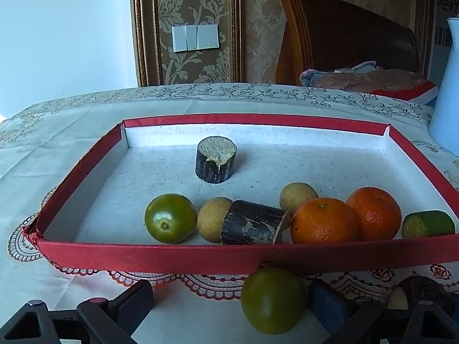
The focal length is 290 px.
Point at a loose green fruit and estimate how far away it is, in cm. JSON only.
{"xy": [273, 300], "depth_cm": 13.2}
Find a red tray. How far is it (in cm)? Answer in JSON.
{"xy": [256, 257], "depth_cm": 15.1}
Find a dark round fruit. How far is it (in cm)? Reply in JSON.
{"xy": [419, 291], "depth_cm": 12.7}
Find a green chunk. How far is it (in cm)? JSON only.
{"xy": [428, 223], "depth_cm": 16.1}
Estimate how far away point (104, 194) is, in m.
0.241
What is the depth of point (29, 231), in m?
0.158
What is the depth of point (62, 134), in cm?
37.8
